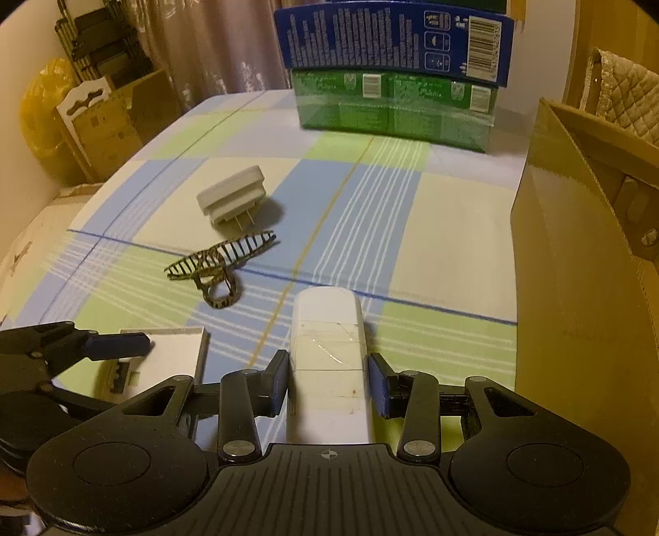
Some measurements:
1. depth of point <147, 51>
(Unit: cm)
119.0 cm
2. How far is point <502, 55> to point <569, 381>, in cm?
32.6 cm
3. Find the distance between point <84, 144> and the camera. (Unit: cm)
90.0 cm
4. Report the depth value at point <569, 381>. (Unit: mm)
97 mm
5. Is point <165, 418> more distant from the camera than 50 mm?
yes
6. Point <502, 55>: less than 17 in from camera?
yes
